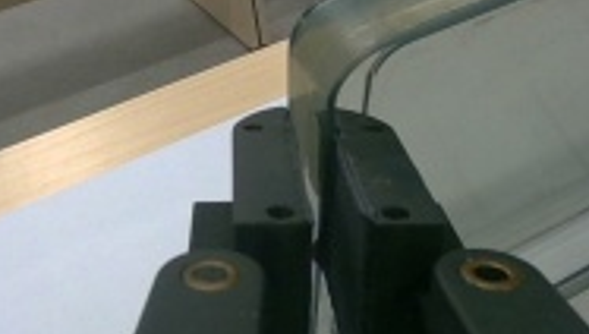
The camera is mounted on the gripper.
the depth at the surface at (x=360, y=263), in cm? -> 8.0
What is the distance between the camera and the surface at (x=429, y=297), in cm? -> 7.4
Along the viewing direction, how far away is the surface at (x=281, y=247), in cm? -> 8.1
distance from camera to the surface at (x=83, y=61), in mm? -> 1989
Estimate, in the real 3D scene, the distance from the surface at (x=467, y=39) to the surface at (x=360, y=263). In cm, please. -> 6.4
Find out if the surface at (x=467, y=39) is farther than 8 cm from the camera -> Yes.
